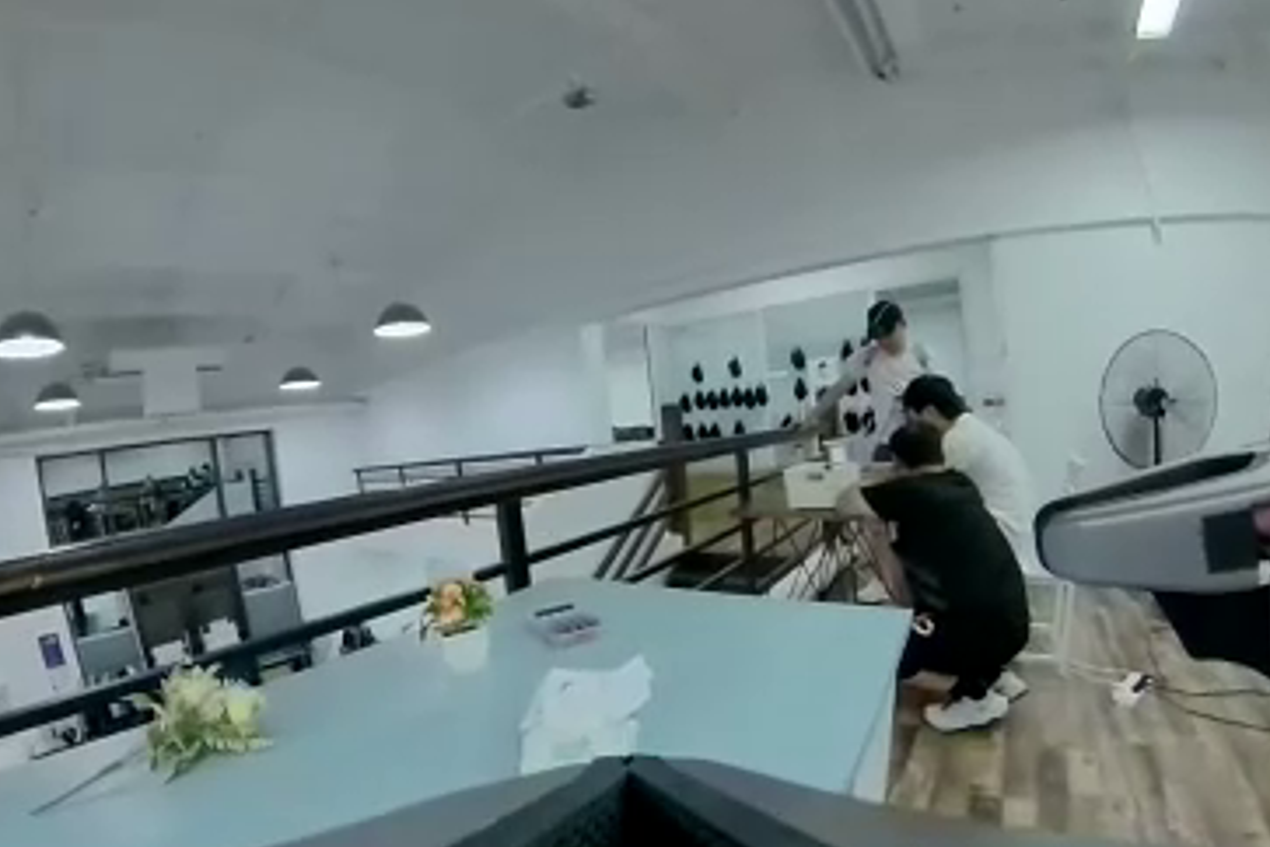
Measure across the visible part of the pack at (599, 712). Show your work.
Actual span ~ 13.4 cm
Endpoints: (519, 726), (646, 704)
Span in pixels = sqrt((646 - 519)**2 + (726 - 704)**2) = 129 px
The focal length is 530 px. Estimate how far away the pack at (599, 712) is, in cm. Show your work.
Distance from the camera = focal length * actual span / span in pixels = 530 * 13.4 / 129 = 55.1 cm
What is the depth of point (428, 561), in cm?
566.8
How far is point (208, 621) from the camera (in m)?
5.60
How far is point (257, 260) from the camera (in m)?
4.14
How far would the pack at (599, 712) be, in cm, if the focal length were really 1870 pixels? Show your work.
Distance from the camera = focal length * actual span / span in pixels = 1870 * 13.4 / 129 = 194.2 cm
